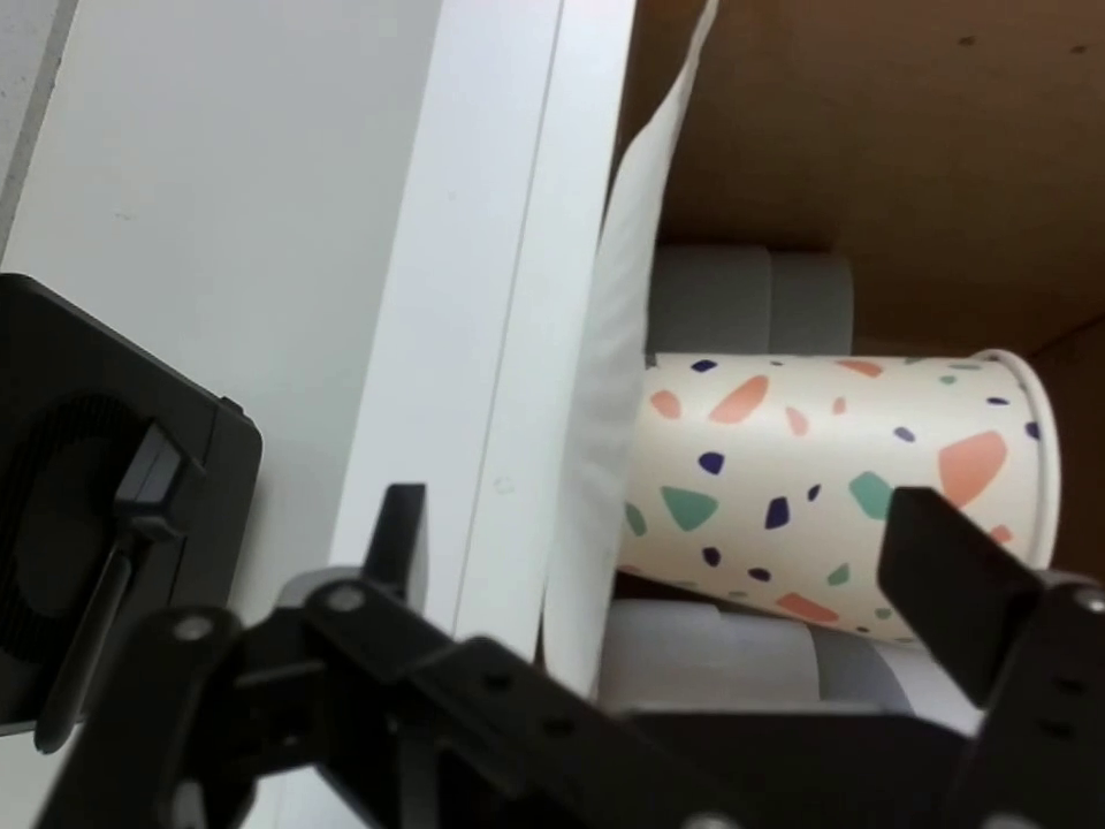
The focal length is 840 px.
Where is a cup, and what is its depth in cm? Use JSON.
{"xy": [783, 441], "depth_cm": 20.1}
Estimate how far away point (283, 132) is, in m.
0.615
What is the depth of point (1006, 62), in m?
0.256
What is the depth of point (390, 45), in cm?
62.1
